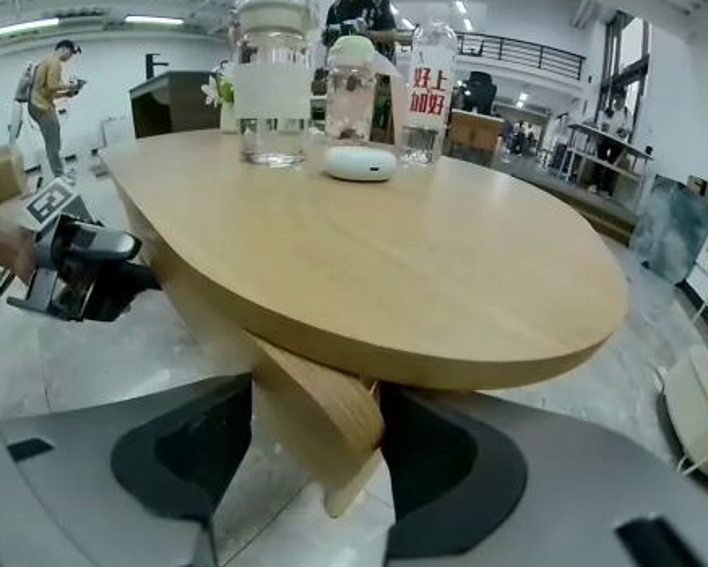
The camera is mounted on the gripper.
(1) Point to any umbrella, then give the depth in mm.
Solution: I can't find the umbrella in this picture.
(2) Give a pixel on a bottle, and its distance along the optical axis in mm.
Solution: column 426, row 95, 267 mm
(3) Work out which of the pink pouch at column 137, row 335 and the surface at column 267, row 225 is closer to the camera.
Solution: No pink pouch in view, so I can't say.
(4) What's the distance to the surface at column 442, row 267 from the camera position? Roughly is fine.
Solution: It's roughly 98 mm from the lens.
